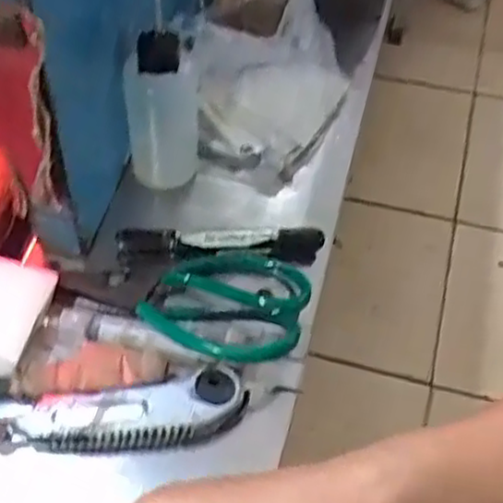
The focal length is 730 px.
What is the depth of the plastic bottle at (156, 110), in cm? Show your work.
Opposite edges: (157, 31), (165, 191)
Actual span across the view ≈ 11.4 cm
Apparent span = √((165 − 157)² + (191 − 31)²) = 160 px
Depth = focal length × actual span / apparent span = 730 × 11.4 / 160 = 52.0 cm
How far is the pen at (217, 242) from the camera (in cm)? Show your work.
Opposite edges: (116, 246), (323, 246)
Actual span across the view ≈ 14.1 cm
Apparent span = 323 − 116 = 207 px
Depth = focal length × actual span / apparent span = 730 × 14.1 / 207 = 49.7 cm
